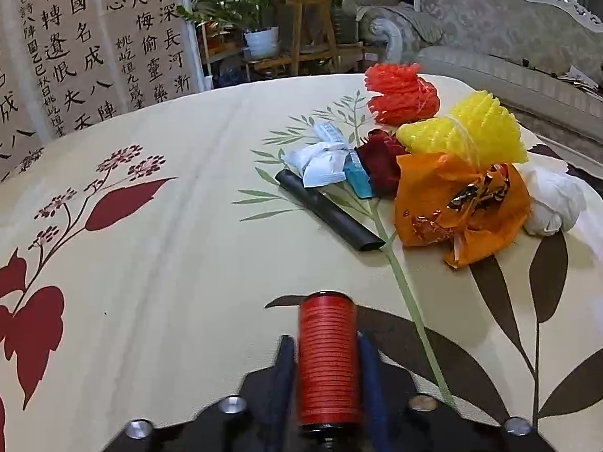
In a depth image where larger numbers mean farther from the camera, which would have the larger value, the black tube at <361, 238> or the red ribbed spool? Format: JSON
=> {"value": "the black tube"}
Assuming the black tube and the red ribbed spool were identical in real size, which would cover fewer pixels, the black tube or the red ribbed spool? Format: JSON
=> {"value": "the black tube"}
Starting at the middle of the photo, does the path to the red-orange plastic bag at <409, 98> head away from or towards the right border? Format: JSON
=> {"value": "towards"}
